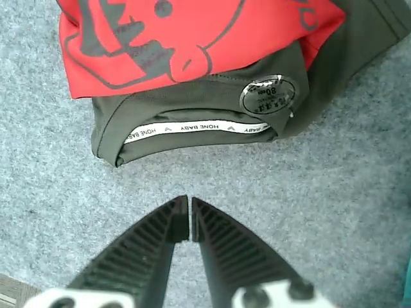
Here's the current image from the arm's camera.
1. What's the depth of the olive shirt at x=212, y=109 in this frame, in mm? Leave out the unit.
193
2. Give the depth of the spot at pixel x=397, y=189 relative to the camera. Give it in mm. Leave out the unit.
223
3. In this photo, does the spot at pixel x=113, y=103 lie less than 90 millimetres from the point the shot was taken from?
No.
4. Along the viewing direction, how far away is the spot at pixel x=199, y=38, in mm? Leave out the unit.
161
